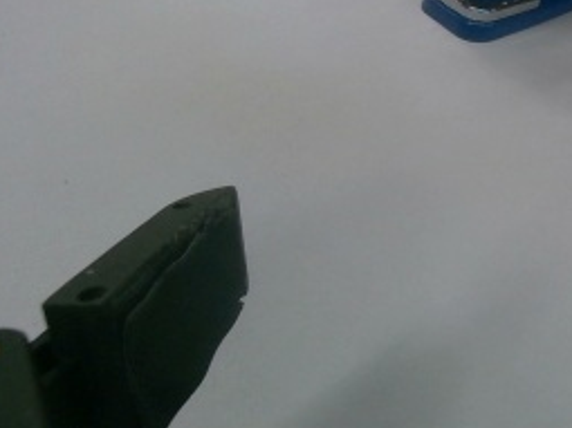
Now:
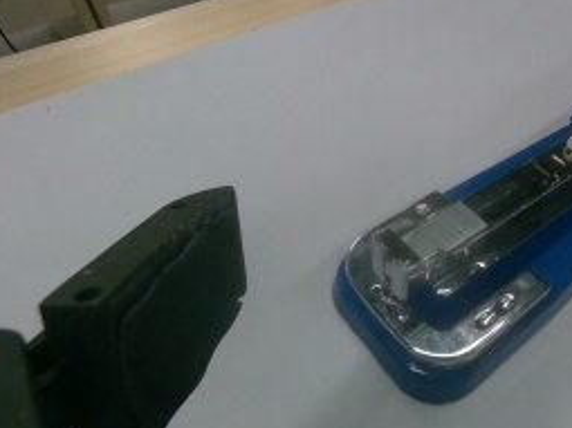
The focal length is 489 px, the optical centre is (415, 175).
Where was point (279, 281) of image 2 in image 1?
[392, 0]
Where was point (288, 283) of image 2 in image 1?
[396, 1]
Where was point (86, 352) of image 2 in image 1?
on the gripper
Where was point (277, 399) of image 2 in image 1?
[394, 33]
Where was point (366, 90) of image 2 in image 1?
out of view
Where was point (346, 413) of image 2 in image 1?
[430, 40]
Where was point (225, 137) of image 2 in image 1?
out of view
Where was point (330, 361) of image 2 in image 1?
[421, 26]
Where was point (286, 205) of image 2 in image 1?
out of view
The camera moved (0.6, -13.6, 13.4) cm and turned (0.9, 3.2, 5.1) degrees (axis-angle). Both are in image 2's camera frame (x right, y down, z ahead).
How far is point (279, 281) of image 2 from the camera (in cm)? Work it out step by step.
Same point in image 1: (392, 0)
Lens distortion: small
Without the rotation = (392, 0) rotated by (-0.9, -3.2, -5.1) degrees = (350, 12)
Parallax in y = 12 − 281 = -269 px
Pixels from centre = 12 − 175 = -163 px
Depth = (focal length × move down − pixels from centre × move ahead) / parallax = (489 × (-13.6) − (-163) × 13.4) / (-269) = (-6650.4 − (-2184.2)) / (-269) = -4466.2 / (-269) = 16.6 cm
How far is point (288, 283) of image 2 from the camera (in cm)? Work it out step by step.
Same point in image 1: (396, 1)
Lens distortion: small
Without the rotation = (396, 1) rotated by (-0.9, -3.2, -5.1) degrees = (354, 12)
Parallax in y = 12 − 283 = -271 px
Pixels from centre = 12 − 175 = -163 px
Depth = (focal length × move down − pixels from centre × move ahead) / parallax = (489 × (-13.6) − (-163) × 13.4) / (-271) = (-6650.4 − (-2184.2)) / (-271) = -4466.2 / (-271) = 16.5 cm
